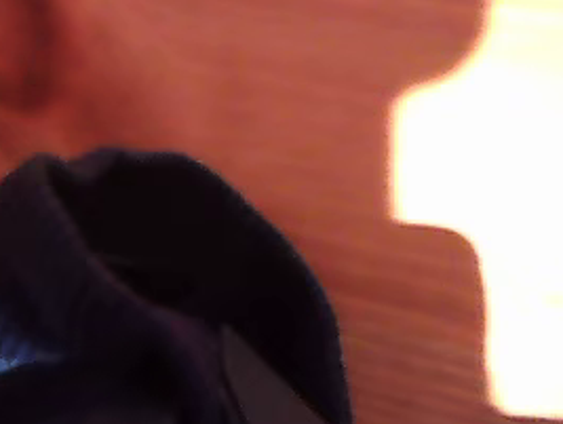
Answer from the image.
distance from camera to the spot at pixel (334,24) (cm): 15.3
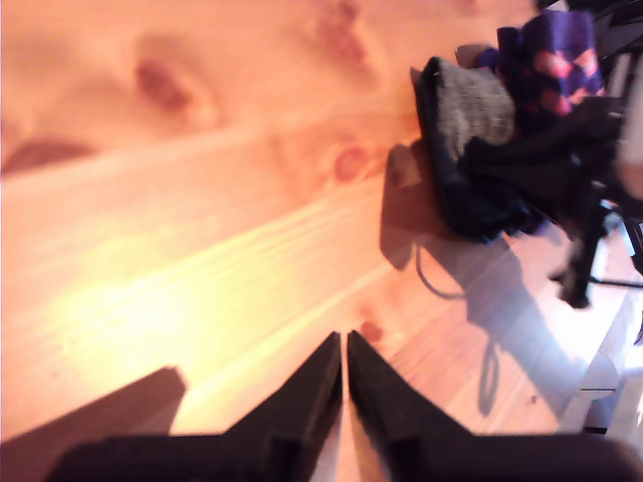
distance from camera to the spot at pixel (121,83) (cm): 18.1
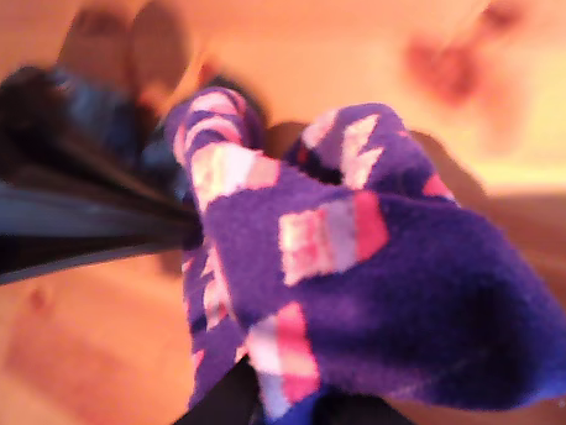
distance from camera to the spot at pixel (392,325) (cm): 8.8
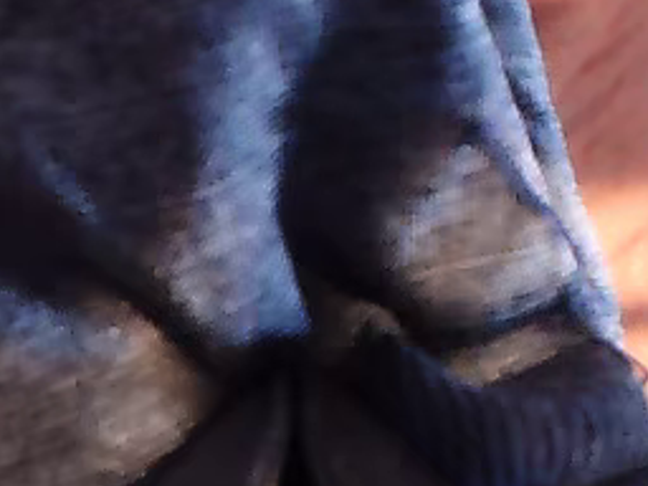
distance from camera to the spot at pixel (532,396) (cm): 12.0
